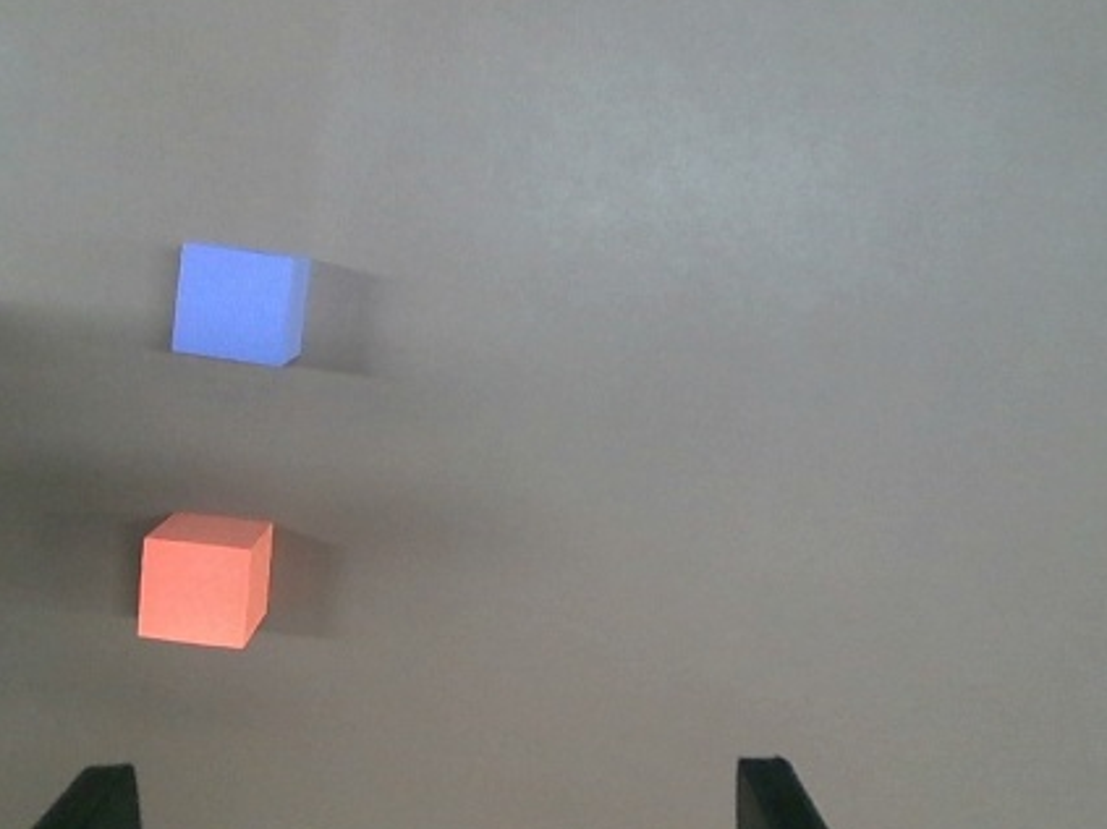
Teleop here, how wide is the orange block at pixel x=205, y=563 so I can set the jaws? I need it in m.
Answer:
Approx. 0.071 m
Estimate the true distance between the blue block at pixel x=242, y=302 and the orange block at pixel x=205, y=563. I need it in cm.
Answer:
Approx. 15.2 cm
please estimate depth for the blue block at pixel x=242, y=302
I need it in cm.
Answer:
Approx. 54.9 cm
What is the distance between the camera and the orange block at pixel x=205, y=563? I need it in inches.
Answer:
Approx. 22.8 in
